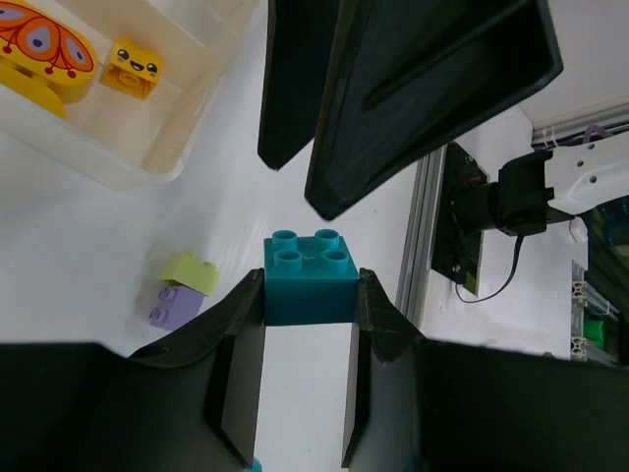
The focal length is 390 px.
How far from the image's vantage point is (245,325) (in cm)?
9.5

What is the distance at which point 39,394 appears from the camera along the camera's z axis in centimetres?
3.2

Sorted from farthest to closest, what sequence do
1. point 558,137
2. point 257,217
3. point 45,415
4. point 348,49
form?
point 558,137, point 257,217, point 348,49, point 45,415

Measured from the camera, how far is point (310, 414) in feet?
0.101

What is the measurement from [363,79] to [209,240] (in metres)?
0.242

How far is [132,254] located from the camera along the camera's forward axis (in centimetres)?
28.2

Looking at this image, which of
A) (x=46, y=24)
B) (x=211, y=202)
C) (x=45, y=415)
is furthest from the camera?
(x=211, y=202)

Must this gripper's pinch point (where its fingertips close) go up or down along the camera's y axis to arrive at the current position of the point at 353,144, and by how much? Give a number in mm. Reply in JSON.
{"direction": "up", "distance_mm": 45}

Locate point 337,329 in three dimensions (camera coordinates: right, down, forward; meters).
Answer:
(0.005, 0.021, 0.089)

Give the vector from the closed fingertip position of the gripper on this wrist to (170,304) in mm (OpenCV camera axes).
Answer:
(-94, 28, 119)

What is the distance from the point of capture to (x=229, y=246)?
13.06 inches

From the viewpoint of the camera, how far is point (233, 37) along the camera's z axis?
0.853ft

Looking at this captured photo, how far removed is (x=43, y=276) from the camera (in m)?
0.246

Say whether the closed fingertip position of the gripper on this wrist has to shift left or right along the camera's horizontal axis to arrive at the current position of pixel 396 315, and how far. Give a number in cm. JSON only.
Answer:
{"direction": "right", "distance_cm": 2.8}

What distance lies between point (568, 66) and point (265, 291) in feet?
2.332

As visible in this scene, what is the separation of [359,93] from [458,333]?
0.490 meters

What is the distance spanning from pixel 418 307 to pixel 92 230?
0.365 m

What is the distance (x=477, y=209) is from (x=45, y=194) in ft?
1.516

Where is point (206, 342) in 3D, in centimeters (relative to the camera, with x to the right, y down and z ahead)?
(-2.2, 2.2, 8.0)

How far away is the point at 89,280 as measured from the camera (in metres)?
0.263

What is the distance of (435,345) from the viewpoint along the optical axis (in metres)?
0.035

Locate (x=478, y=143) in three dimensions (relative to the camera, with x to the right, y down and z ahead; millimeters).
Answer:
(260, -154, 611)

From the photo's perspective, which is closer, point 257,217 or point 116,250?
point 116,250

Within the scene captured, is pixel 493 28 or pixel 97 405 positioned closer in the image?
pixel 97 405

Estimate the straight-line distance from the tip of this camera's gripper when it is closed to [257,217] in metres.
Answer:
0.211

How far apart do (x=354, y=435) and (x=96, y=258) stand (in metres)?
0.283

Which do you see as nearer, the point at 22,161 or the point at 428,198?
the point at 22,161
